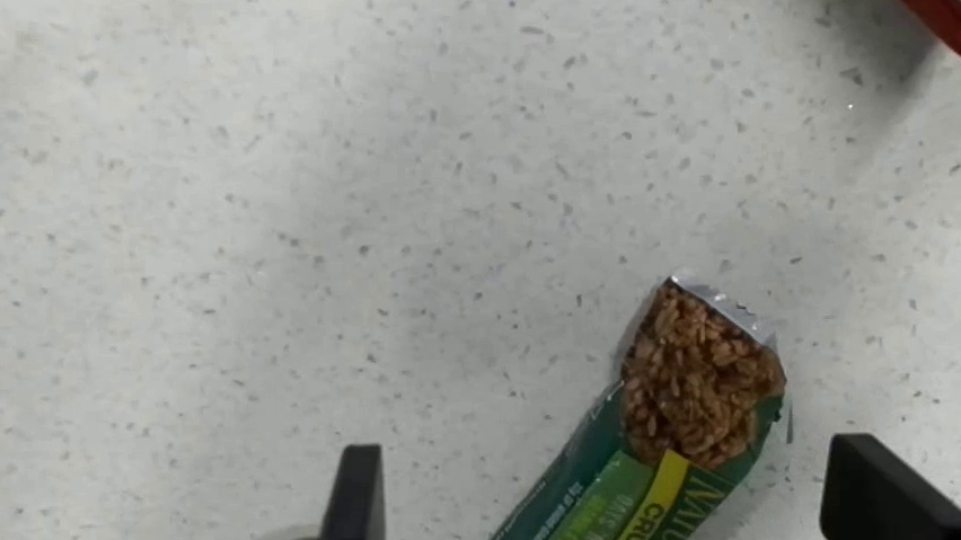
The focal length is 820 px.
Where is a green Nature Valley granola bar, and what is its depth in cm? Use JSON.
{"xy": [655, 458], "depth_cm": 21.4}
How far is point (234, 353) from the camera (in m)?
0.218
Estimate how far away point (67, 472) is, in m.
0.230
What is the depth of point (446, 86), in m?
0.192
